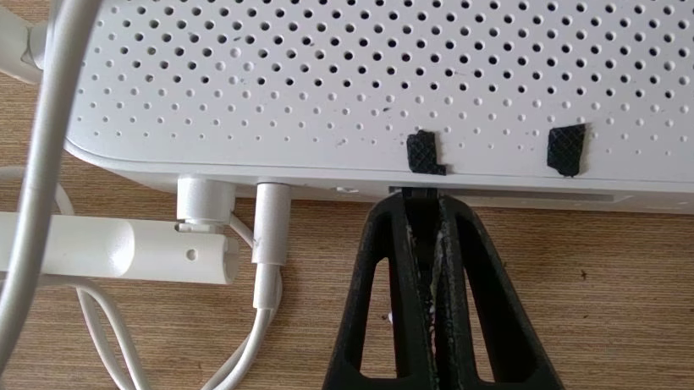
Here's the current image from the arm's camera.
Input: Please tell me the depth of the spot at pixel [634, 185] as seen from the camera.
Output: 11.5 centimetres
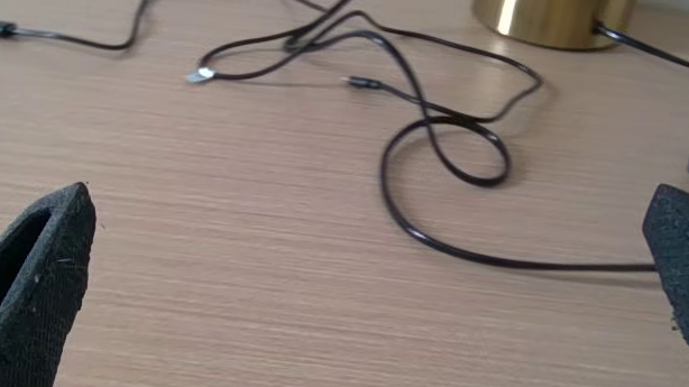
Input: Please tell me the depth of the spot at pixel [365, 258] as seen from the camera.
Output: 33.1 centimetres
